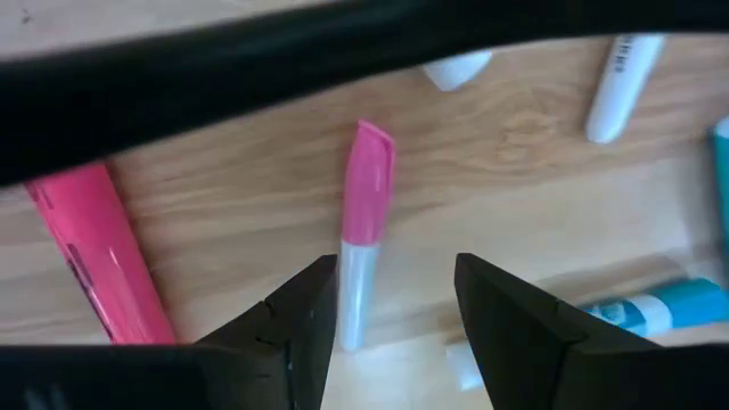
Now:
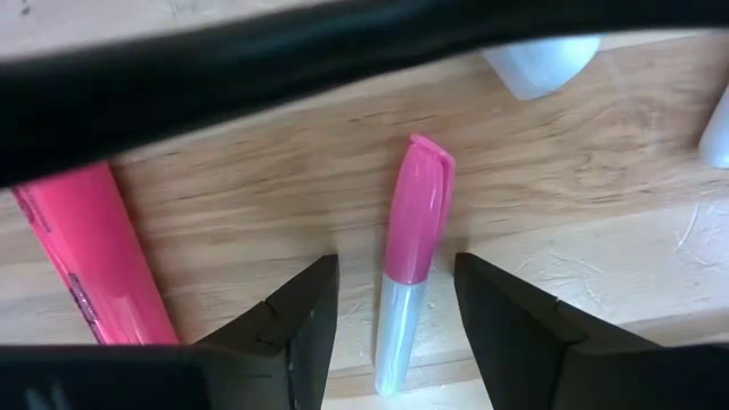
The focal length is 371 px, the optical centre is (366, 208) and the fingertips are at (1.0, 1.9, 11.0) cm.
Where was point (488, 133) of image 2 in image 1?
[420, 119]
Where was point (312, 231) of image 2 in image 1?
[278, 206]
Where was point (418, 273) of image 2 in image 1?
[370, 236]
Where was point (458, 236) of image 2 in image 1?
[404, 205]
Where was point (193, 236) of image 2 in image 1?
[175, 213]
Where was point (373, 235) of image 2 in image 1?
[330, 206]
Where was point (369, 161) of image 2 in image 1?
[325, 143]
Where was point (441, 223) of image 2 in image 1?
[388, 196]
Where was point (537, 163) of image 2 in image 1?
[463, 143]
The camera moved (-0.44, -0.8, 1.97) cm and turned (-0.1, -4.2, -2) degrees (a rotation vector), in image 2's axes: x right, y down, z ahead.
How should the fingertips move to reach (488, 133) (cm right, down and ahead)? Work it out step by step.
Same point in image 1: (420, 119)
Lens distortion: small
Without the rotation = (420, 119) rotated by (0.1, 4.2, 2) degrees = (451, 120)
Disparity in x = 451 - 488 = -37 px
Pixels from centre = 451 - 366 = 85 px
Depth = (focal length × move right - pixels from centre × move ahead) / disparity = (371 × (-0.44) - 85 × 1.97) / (-37) = (-163.24 - 167.45) / (-37) = -330.69 / (-37) = 8.9 cm
Right of the camera = (x - centre x) × depth / focal length = (488 - 366) × 8.9 / 371 = 2.9 cm
Down from the camera = (y - centre y) × depth / focal length = (133 - 208) × 8.9 / 371 = -1.8 cm
From the fingertips = (right, down, depth) - fingertips = (2.9, -1.8, 8.9) - (1.0, 1.9, 11.0) = (1.9, -3.7, -2.1) cm
Would closing now pinch that exact spot? no
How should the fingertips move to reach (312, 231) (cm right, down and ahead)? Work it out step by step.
Same point in image 1: (278, 206)
Lens distortion: small
Without the rotation = (278, 206) rotated by (0.1, 4.2, 2) degrees = (306, 203)
Disparity in y = 203 - 231 = -28 px
Pixels from centre = 203 - 208 = -5 px
Depth = (focal length × move down - pixels from centre × move ahead) / disparity = (371 × (-0.8) - (-5) × 1.97) / (-28) = (-296.8 - (-9.85)) / (-28) = -286.95 / (-28) = 10.2 cm
Right of the camera = (x - centre x) × depth / focal length = (312 - 366) × 10.2 / 371 = -1.5 cm
Down from the camera = (y - centre y) × depth / focal length = (231 - 208) × 10.2 / 371 = 0.6 cm
From the fingertips = (right, down, depth) - fingertips = (-1.5, 0.6, 10.2) - (1.0, 1.9, 11.0) = (-2.5, -1.3, -0.8) cm
Would closing now pinch that exact spot? maybe
